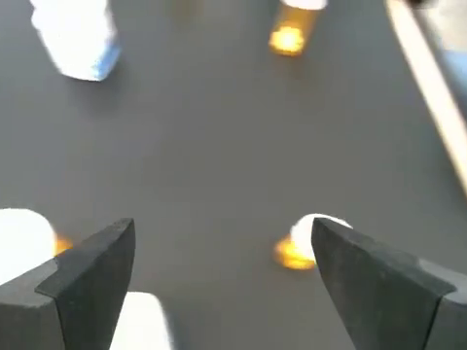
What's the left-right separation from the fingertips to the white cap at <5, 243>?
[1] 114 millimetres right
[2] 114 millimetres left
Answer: 2
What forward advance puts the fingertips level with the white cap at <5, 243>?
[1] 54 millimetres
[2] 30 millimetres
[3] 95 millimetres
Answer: 1
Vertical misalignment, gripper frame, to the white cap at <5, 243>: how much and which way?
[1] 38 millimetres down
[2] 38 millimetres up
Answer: 1
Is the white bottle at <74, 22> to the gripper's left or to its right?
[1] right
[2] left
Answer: 2
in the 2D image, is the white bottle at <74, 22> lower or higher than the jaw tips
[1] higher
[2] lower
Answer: 1
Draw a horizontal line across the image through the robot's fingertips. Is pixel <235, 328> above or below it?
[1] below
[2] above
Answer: 1
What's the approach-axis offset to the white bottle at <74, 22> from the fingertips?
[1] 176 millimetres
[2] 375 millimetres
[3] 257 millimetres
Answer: 1
